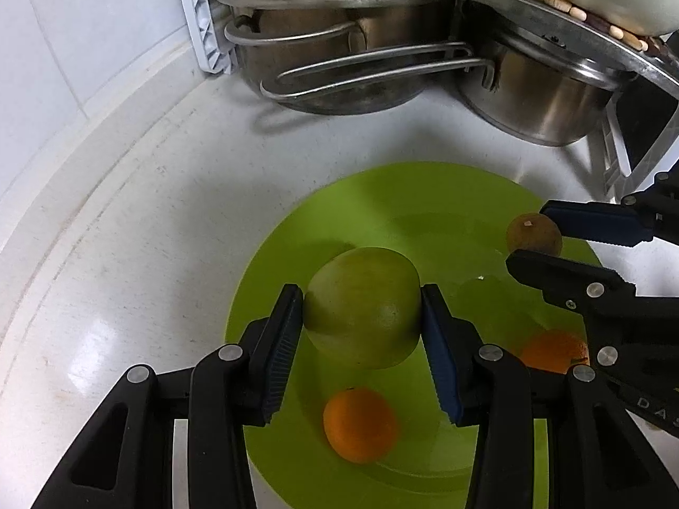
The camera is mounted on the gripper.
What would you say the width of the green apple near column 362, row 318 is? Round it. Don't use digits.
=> four centimetres
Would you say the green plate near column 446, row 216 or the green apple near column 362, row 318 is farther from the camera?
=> the green plate
